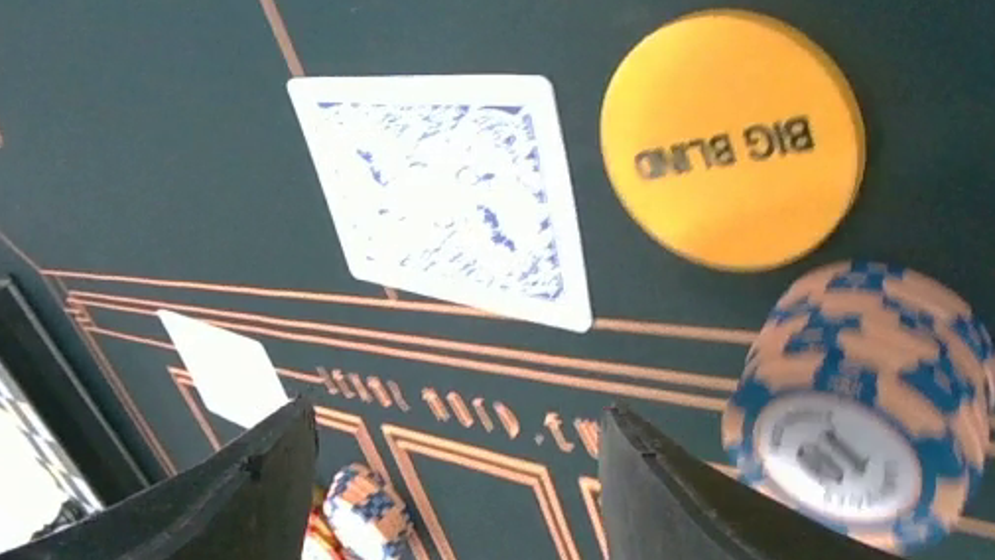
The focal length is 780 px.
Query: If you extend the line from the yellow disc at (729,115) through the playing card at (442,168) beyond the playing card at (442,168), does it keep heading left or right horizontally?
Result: Left
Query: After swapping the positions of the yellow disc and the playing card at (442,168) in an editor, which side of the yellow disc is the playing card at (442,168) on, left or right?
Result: Right
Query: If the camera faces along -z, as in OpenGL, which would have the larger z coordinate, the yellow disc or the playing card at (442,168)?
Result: The yellow disc
